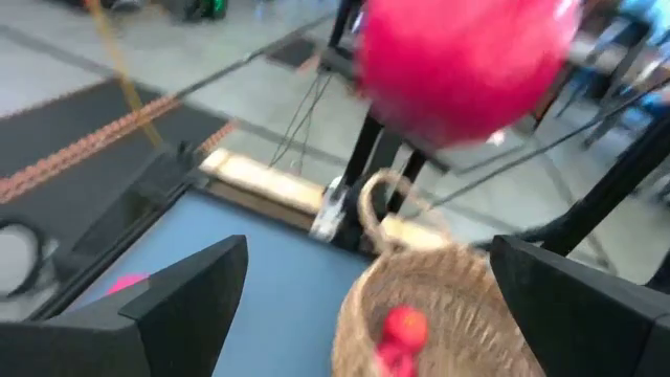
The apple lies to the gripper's right.
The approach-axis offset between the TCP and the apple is 2 cm.
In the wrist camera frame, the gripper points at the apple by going up.
